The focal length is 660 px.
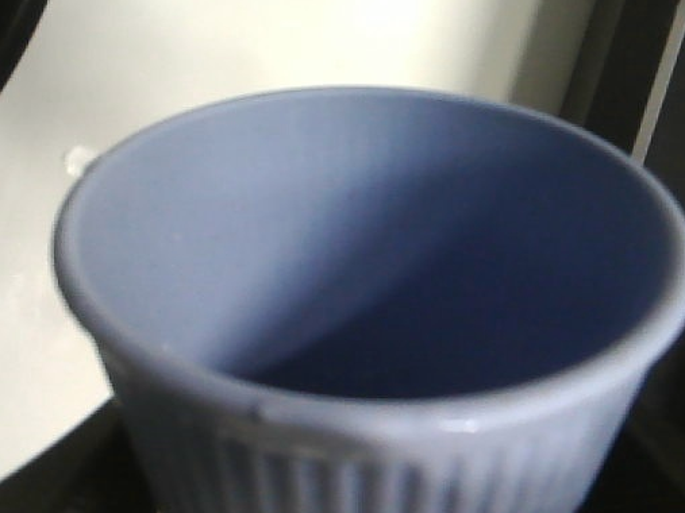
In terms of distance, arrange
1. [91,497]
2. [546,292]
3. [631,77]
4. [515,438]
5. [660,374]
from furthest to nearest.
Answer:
[660,374] > [631,77] > [546,292] > [91,497] > [515,438]

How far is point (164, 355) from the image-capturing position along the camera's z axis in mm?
63

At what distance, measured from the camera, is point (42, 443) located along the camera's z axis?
0.377 meters

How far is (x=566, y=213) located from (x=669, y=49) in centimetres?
21.3

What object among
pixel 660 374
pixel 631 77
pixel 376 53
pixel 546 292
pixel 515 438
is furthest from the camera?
pixel 376 53

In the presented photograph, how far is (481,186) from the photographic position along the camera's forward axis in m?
0.117

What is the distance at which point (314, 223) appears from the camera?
125 millimetres

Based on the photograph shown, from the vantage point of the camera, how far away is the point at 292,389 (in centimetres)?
13.9

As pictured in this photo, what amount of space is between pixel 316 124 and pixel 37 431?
329 mm

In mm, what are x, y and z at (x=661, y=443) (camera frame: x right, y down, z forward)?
(41, 24, 85)

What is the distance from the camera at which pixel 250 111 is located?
0.357 feet

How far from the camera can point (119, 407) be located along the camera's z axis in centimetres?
8.0

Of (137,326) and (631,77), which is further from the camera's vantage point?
(631,77)

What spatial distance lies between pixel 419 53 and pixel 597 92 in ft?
0.353

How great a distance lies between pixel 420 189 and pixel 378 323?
0.031m

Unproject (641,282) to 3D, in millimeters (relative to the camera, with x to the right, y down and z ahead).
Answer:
(39, 3, 85)

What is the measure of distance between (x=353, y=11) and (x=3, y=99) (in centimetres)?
19.3

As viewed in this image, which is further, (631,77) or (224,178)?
(631,77)

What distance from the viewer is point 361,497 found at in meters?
0.062

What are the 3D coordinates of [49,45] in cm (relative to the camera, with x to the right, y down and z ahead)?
(-15.6, -11.3, 36.1)

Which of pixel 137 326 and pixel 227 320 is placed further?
pixel 227 320

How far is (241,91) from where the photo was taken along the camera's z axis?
0.360 metres

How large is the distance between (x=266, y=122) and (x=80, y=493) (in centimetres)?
6.2
